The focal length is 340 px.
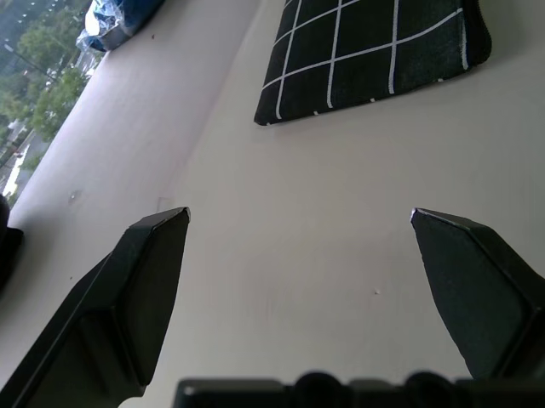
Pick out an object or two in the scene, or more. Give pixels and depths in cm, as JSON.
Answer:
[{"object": "pouch", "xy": [375, 51], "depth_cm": 18.9}]

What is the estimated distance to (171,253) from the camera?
8.9 centimetres

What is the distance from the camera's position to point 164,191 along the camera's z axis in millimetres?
268

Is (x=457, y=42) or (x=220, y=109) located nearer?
(x=457, y=42)

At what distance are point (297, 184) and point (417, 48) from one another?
0.094m

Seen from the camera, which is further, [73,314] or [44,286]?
[44,286]

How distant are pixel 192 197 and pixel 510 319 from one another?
210 millimetres

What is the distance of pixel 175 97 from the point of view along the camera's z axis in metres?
0.331

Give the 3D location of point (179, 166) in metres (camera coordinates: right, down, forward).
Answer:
(-0.075, -0.032, 0.272)

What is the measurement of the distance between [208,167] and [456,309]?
199 mm

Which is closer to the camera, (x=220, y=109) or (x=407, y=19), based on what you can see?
(x=407, y=19)

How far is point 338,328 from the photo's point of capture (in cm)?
14.2

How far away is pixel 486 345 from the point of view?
70 millimetres

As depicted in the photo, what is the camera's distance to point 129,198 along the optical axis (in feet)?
0.970

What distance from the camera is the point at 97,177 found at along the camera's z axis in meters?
0.358

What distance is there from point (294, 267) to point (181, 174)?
138 mm

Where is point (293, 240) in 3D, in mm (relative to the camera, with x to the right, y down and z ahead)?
(11, 18, 177)

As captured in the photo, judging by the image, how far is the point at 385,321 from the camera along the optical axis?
0.132 m
